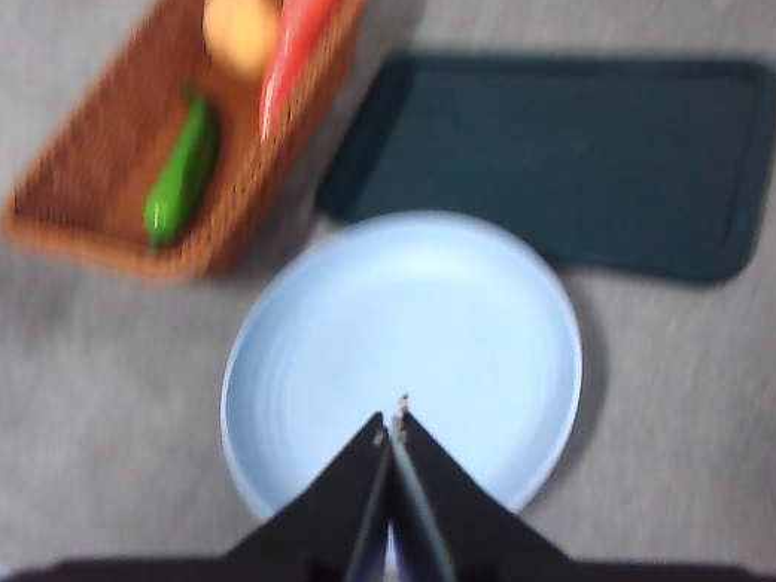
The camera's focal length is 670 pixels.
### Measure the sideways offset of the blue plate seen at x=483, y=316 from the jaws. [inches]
2 inches right

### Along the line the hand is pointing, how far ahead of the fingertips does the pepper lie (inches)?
About 14 inches

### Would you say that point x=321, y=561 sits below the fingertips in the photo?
Yes

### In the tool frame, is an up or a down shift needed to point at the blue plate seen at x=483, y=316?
Down

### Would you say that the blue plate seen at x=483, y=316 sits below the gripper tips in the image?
No

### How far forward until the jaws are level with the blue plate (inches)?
About 10 inches

